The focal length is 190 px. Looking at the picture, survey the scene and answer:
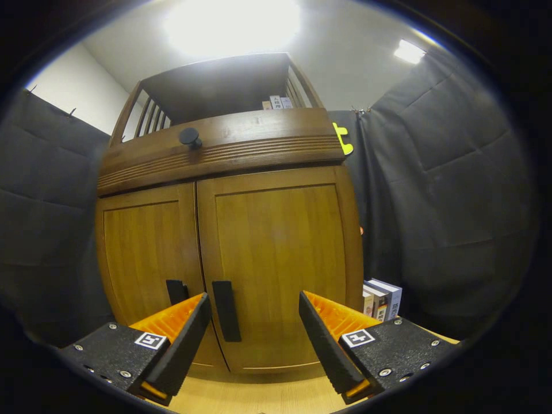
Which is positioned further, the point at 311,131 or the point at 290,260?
the point at 311,131

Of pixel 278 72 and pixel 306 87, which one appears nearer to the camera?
pixel 306 87

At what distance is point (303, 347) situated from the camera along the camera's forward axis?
0.265 m

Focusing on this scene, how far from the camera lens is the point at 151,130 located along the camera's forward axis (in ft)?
1.718

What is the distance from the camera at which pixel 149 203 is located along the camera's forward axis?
0.293 m

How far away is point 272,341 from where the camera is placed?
0.264m

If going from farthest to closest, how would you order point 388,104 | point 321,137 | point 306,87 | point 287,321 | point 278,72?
point 388,104 > point 278,72 > point 306,87 > point 321,137 > point 287,321

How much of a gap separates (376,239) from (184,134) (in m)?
1.084

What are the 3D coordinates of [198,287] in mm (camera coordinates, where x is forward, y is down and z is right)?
(270, 160, -131)

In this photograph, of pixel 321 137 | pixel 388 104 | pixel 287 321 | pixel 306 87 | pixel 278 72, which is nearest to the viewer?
pixel 287 321

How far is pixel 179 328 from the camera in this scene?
0.077 m

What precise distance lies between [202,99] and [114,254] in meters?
0.729

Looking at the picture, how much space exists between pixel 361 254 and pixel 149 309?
16.82 inches

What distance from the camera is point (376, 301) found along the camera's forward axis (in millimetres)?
394

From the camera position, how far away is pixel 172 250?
11.01 inches

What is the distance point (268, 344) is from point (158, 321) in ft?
0.962

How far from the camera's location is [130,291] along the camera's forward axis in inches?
9.98

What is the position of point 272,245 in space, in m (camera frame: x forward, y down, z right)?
(0.295, 0.071, -0.005)

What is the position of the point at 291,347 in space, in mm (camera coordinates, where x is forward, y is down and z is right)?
(264, 315, 44)

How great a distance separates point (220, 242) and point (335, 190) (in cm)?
22.4

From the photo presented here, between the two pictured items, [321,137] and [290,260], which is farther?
[321,137]

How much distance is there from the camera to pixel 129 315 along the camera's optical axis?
0.239 meters

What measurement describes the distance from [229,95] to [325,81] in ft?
3.684
